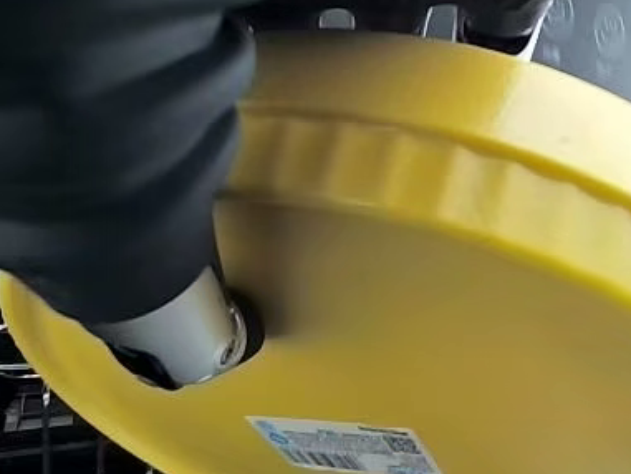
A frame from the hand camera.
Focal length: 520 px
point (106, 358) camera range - 16.2 cm
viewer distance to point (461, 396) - 13.3 cm
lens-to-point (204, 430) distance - 18.4 cm
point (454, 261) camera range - 9.3 cm
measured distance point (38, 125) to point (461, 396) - 11.6 cm
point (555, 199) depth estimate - 7.3 cm
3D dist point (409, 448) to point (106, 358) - 9.7 cm
